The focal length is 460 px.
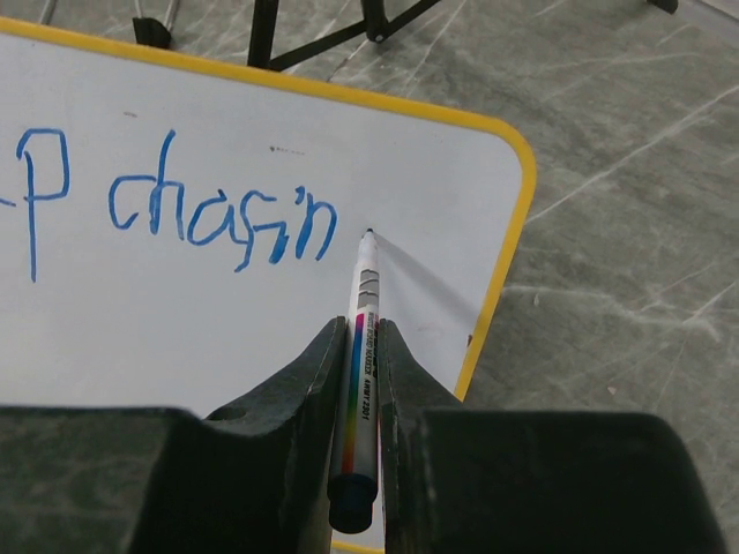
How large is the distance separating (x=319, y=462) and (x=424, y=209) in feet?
0.43

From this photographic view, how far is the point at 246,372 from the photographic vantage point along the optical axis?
247mm

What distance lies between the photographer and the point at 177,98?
191 millimetres

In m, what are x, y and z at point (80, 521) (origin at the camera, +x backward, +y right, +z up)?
(-0.030, -0.020, -0.017)

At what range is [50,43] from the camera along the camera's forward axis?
0.19m

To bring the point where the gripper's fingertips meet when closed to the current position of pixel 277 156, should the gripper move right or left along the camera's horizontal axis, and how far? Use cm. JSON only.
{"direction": "left", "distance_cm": 3.8}

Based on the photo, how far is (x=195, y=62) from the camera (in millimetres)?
185

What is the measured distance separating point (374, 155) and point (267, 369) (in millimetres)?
129

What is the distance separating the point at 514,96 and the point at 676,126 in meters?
0.12

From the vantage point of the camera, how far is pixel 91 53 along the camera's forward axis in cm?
18.7

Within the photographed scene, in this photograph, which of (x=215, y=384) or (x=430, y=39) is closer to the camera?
(x=215, y=384)

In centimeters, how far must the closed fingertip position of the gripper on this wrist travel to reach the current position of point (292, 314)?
8.7

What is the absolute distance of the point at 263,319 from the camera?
0.757 feet

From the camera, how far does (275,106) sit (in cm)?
18.9

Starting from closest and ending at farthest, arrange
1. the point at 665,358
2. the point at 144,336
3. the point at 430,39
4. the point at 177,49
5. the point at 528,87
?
the point at 144,336, the point at 665,358, the point at 528,87, the point at 430,39, the point at 177,49

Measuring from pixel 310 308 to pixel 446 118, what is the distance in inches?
4.30

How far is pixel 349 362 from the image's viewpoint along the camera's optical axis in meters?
0.12

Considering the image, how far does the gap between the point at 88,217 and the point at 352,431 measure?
0.623 ft

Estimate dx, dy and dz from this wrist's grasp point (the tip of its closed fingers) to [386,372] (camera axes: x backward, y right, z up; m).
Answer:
(0.047, 0.007, -0.003)

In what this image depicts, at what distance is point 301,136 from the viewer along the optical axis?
19.2 cm

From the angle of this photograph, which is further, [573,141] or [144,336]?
[573,141]

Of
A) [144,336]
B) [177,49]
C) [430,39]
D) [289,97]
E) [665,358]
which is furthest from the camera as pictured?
[177,49]

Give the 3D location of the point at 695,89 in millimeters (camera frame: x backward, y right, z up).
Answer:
(-345, 244, 143)

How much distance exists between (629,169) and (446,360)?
8.86 inches

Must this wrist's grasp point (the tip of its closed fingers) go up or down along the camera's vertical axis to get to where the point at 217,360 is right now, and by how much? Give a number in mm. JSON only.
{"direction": "down", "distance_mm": 27}

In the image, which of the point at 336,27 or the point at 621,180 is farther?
the point at 336,27

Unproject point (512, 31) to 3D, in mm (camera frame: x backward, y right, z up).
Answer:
(-384, 114, 208)
